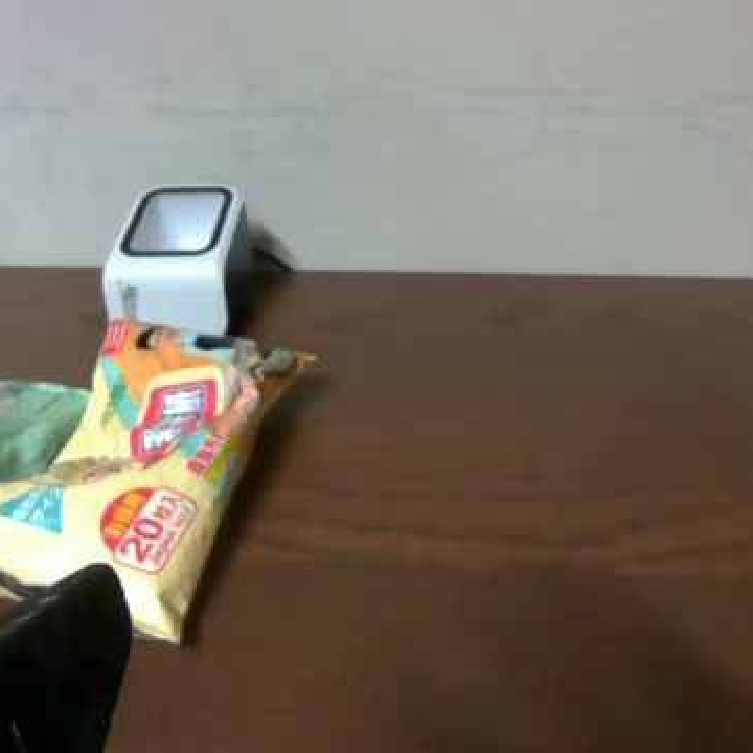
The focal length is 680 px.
Is the gripper to the left of the printed yellow snack packet seen at (x=122, y=509) in the image? Reply YES or NO.
NO

Along the gripper's pointing direction, would the printed yellow snack packet seen at (x=122, y=509) lie beyond a 30cm advance? Reply YES or NO.
NO

